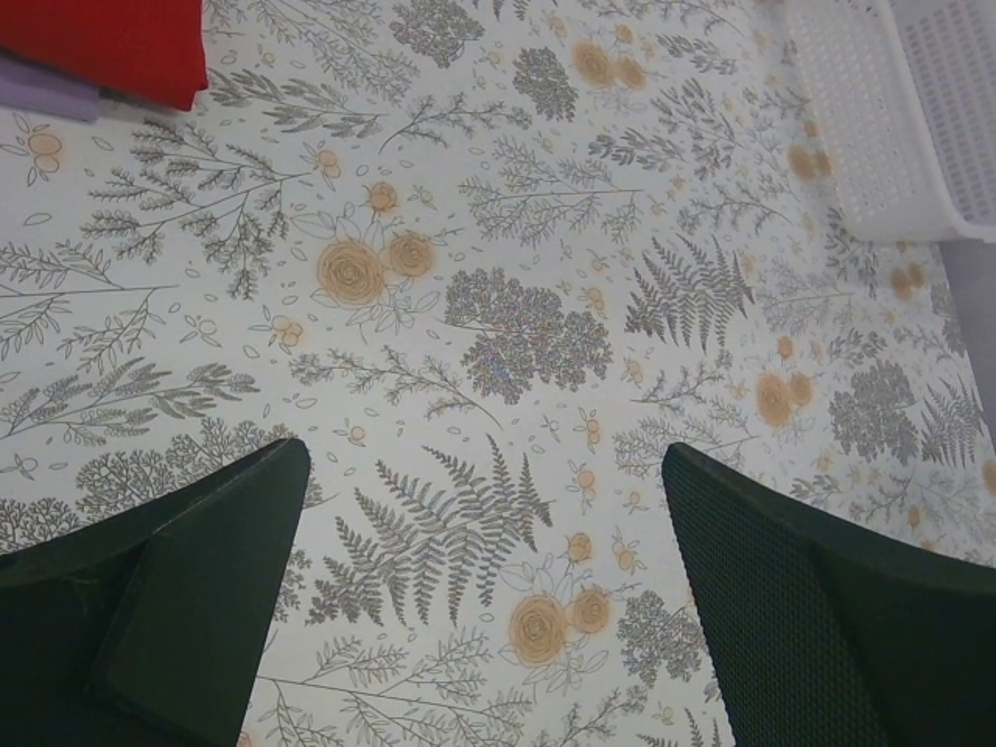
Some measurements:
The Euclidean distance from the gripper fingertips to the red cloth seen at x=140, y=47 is 276 millimeters.
